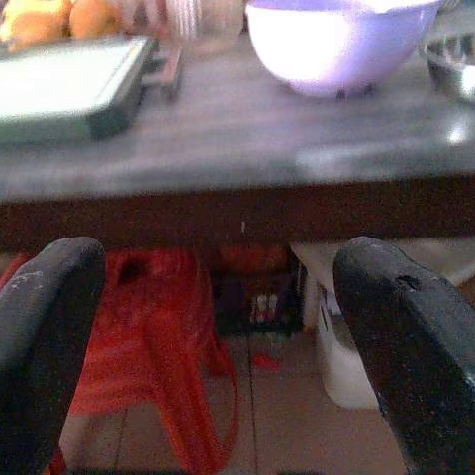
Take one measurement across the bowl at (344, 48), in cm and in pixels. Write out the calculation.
Real size ≈ 11.2 cm
Endpoints: (254, 48), (416, 48)
Size in the image = 416 - 254 = 162 px
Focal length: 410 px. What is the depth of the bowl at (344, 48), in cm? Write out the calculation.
Depth = focal length * real size / size in the image = 410 * 11.2 / 162 = 28.3 cm
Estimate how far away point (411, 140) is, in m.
0.246
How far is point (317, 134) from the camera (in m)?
0.264
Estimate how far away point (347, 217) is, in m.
0.265
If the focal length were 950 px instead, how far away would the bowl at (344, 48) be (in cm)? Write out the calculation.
Depth = focal length * real size / size in the image = 950 * 11.2 / 162 = 65.7 cm
